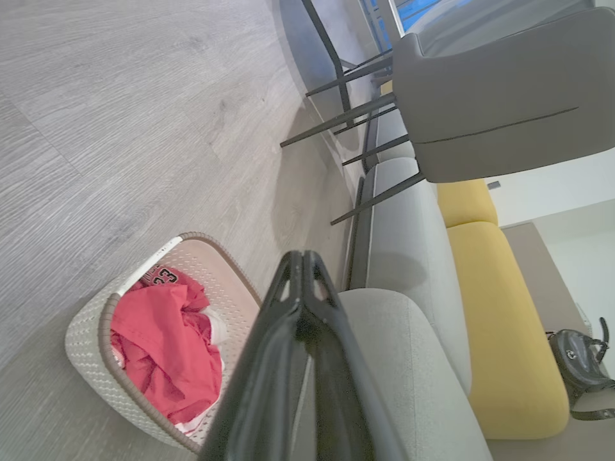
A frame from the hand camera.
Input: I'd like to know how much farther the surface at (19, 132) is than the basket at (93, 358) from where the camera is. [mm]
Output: 68 mm
